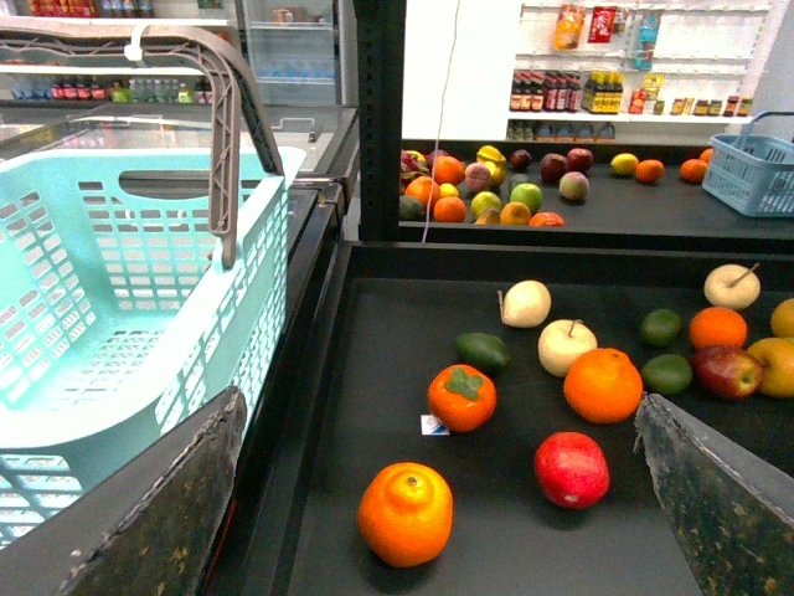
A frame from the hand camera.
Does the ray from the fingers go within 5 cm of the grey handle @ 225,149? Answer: Nope
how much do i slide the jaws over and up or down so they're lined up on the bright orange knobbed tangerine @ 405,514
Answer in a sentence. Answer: It needs 0.1 cm left and 32.4 cm down.
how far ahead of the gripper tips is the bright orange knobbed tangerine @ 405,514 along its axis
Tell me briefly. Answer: 21.7 cm in the pointing direction.
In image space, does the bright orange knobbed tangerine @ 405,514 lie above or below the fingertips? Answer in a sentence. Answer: The bright orange knobbed tangerine @ 405,514 appears below the fingertips in the camera image.
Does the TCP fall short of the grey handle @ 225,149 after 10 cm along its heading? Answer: Yep
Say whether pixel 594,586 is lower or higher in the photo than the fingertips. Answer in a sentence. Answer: In the photo, pixel 594,586 appears lower than the fingertips.
